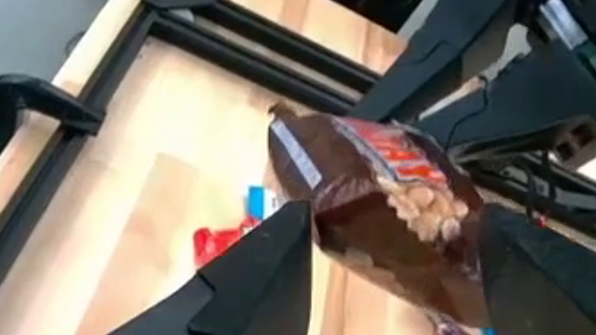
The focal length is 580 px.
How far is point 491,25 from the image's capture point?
0.503ft

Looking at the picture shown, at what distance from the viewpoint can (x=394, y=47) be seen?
2.249 ft

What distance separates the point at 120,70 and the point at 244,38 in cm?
14.2

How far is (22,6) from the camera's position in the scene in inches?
60.77

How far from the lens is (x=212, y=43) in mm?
539

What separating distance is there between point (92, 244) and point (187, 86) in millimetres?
171

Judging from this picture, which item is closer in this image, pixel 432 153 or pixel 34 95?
pixel 432 153

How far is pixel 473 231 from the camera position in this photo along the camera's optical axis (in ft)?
0.36

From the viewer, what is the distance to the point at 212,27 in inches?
22.31

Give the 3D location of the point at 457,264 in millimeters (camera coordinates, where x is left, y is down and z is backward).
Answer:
(-30, 18, -108)

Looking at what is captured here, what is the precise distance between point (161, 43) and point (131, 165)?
0.14m

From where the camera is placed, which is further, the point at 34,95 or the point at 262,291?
the point at 34,95

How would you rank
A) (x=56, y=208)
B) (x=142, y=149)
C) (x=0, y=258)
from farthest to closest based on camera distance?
(x=142, y=149)
(x=56, y=208)
(x=0, y=258)

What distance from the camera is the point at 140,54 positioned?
1.706ft

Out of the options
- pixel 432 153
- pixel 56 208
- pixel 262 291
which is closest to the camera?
pixel 262 291

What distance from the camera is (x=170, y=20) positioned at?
0.54m

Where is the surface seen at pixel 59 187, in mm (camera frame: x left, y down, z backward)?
(167, 13, -424)

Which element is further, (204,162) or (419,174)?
(204,162)

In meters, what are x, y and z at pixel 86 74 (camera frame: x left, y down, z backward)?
(0.169, -0.076, -0.476)

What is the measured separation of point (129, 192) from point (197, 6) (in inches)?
8.09

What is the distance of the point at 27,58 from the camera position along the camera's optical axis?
1463 mm

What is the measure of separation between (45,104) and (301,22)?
30.6 centimetres

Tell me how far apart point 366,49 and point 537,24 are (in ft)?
1.65
